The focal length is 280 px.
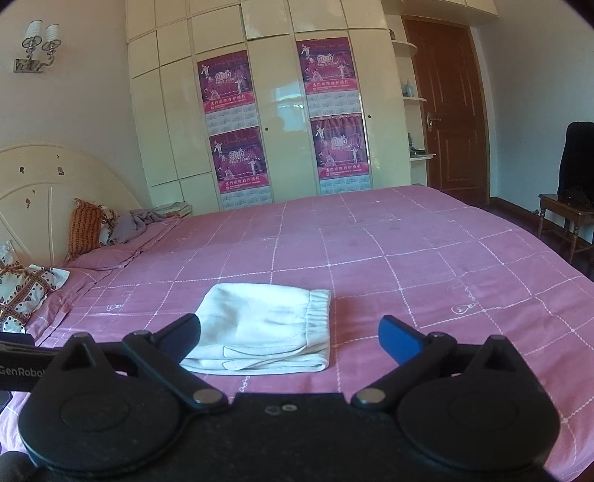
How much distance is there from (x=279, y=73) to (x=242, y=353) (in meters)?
1.885

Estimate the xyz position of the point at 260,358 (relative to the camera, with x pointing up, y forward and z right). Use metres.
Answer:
(-0.177, 0.439, -0.053)

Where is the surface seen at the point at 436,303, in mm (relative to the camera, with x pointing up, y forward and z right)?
(-103, 508, 295)

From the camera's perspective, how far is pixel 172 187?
1999 mm

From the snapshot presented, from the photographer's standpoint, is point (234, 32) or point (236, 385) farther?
point (234, 32)

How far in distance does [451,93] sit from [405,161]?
1.123 metres

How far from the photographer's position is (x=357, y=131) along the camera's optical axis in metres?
1.844

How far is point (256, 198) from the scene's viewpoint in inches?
80.25

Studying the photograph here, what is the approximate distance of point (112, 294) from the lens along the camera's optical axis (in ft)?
2.520

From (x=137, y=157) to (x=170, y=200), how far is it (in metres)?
0.456

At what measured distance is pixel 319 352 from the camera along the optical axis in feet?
1.418

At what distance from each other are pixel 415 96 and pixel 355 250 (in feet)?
6.945

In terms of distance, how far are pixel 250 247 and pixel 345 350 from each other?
560mm

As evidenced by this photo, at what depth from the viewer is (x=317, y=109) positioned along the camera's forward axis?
1.783 metres

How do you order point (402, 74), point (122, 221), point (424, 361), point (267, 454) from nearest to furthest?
point (267, 454), point (424, 361), point (122, 221), point (402, 74)

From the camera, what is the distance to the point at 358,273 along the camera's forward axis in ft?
2.193

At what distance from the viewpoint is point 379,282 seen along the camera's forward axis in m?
0.622

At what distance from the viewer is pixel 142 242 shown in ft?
4.003

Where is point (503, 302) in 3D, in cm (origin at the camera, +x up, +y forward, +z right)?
(-10.2, 44.4, 43.9)

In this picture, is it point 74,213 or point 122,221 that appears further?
point 122,221

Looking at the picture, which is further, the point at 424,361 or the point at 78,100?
the point at 78,100

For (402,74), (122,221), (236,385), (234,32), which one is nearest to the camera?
(236,385)

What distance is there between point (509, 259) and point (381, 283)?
1.215 feet
